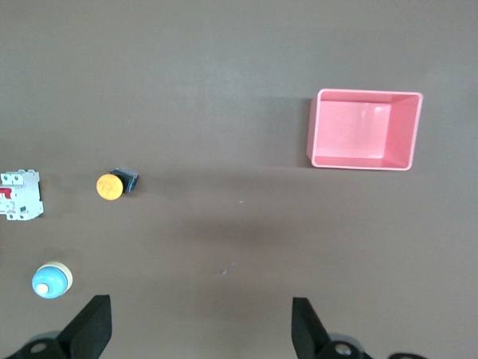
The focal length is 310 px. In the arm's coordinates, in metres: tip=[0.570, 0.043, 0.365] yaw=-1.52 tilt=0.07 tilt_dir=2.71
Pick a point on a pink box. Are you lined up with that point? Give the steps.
Pink box: pixel (360, 129)
Spot straight below the gripper: (224, 188)
Error right in the image: about 0.224 m
Error up in the image: about 0.096 m
Image right, in the arm's axes = (cos(yaw), sin(yaw)) = (cos(-1.52), sin(-1.52)) = (0.051, -0.999)
Image up, in the arm's axes = (-sin(yaw), cos(yaw)) = (0.999, 0.051)
Move = error right * image right + error up * image up = 0.224 * (0.051, -0.999) + 0.096 * (0.999, 0.051) = (0.107, -0.219) m
Goal = tip + move = (0.570, 0.043) + (0.107, -0.219) = (0.677, -0.176) m
Distance to move = sqrt(0.107^2 + (-0.219)^2) = 0.244 m
Lined up (within 0.02 m)? 0.244 >= 0.02, so no
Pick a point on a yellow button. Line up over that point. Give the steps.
Yellow button: pixel (110, 187)
Spot straight below the gripper: (224, 188)
Error right in the image: about -0.166 m
Error up in the image: about 0.015 m
Image right, in the arm's axes = (cos(yaw), sin(yaw)) = (cos(-1.52), sin(-1.52)) = (0.051, -0.999)
Image up, in the arm's axes = (-sin(yaw), cos(yaw)) = (0.999, 0.051)
Move = error right * image right + error up * image up = -0.166 * (0.051, -0.999) + 0.015 * (0.999, 0.051) = (0.007, 0.167) m
Goal = tip + move = (0.570, 0.043) + (0.007, 0.167) = (0.577, 0.210) m
Distance to move = sqrt(0.007^2 + 0.167^2) = 0.167 m
Lined up to begin with (within 0.02 m)? 0.167 >= 0.02, so no
